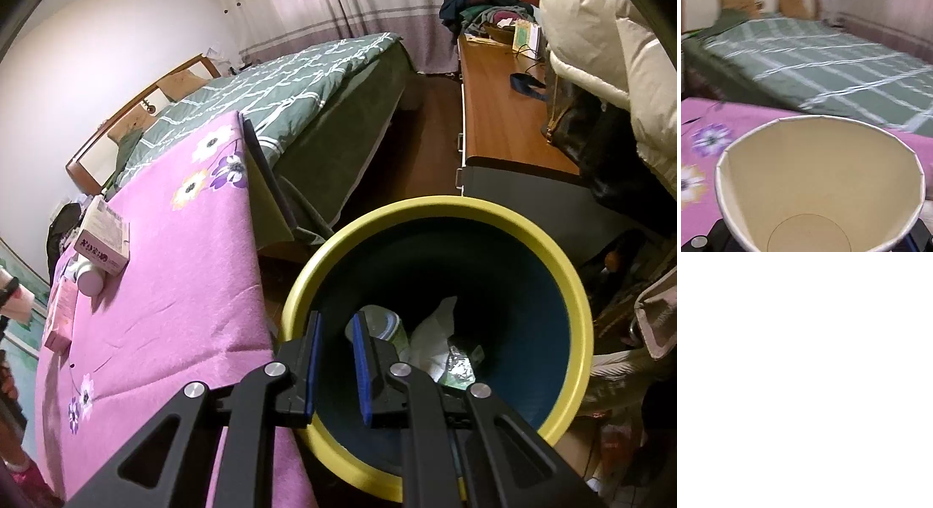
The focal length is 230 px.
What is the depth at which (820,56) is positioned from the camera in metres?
1.453

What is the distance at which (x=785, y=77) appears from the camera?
1.033 meters

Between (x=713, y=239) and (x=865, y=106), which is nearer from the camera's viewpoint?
(x=713, y=239)

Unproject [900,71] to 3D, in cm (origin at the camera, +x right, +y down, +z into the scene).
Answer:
(65.9, -39.6, 148.5)

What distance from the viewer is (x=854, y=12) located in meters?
3.041

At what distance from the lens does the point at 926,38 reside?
2.504 metres

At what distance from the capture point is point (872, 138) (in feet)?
0.314

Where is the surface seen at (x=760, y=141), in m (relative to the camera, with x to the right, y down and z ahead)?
(-0.020, 0.006, 0.095)

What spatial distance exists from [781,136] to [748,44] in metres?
1.558

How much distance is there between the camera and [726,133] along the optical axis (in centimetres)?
31.7

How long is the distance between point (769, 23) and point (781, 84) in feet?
4.141

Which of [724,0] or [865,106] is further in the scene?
[724,0]

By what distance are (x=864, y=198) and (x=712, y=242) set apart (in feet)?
0.229

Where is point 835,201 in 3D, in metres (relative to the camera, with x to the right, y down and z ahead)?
(0.014, 0.038, 0.109)

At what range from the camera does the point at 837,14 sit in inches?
126.07

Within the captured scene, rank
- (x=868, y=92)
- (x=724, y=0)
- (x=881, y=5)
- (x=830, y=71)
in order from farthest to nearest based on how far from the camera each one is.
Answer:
(x=881, y=5) → (x=724, y=0) → (x=830, y=71) → (x=868, y=92)

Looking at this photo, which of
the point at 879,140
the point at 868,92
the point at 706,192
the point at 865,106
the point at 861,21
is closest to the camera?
the point at 879,140

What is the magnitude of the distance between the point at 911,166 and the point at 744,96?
107.2cm

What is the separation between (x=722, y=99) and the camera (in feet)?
4.103

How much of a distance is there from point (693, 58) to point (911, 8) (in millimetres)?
2675

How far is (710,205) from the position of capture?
223mm

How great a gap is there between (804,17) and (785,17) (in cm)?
32.9

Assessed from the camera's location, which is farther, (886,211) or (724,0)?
(724,0)
